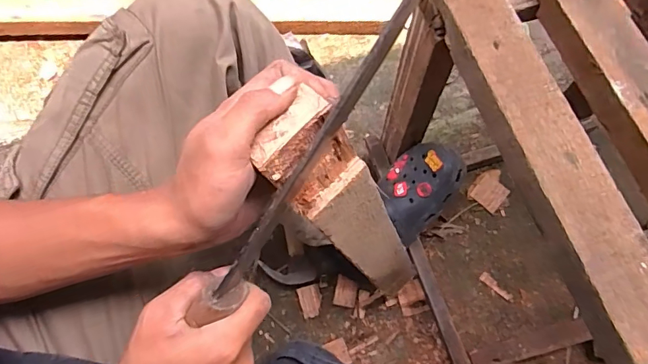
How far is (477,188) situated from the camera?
0.83 m

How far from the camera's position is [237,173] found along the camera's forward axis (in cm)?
25.2

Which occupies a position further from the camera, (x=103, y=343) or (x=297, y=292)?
(x=297, y=292)

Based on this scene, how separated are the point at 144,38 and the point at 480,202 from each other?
0.65m

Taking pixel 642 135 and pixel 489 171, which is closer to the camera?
pixel 642 135

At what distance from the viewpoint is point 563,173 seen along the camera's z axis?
0.37m

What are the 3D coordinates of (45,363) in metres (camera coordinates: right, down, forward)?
(-0.227, 0.148, 0.366)

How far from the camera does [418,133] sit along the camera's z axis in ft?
2.25

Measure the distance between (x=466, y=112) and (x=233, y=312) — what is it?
71.9 cm

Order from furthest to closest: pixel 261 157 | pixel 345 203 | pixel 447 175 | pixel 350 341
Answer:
pixel 350 341 → pixel 447 175 → pixel 345 203 → pixel 261 157

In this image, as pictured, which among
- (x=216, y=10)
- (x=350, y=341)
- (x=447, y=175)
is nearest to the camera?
(x=216, y=10)

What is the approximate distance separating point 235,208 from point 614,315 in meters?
0.29

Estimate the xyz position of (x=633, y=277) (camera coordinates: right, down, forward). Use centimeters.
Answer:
(23.4, 7.3, 34.0)

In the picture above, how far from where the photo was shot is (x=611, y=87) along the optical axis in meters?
0.41

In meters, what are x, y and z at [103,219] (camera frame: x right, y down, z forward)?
(-0.137, 0.024, 0.279)

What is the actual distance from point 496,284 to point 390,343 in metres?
0.21

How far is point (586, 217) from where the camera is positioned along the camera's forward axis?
1.171 ft

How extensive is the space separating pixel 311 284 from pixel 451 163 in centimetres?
30.4

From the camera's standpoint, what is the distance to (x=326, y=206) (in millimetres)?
316

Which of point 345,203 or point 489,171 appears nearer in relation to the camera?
point 345,203

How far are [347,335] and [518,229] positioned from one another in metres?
0.36

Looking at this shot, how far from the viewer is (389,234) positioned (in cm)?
45.0

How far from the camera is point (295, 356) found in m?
0.64
